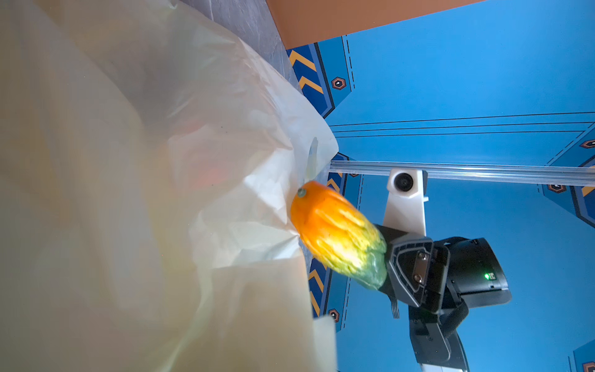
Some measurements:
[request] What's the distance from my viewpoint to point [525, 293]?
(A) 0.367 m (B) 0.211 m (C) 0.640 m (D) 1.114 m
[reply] (C) 0.640 m
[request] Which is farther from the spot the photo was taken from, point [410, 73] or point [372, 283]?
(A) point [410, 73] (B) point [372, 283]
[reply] (A) point [410, 73]
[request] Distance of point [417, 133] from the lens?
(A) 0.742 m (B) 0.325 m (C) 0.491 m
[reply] (A) 0.742 m
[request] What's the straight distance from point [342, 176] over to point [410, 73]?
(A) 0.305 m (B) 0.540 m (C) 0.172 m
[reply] (B) 0.540 m
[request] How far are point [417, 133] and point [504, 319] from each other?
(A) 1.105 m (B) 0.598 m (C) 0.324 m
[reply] (B) 0.598 m
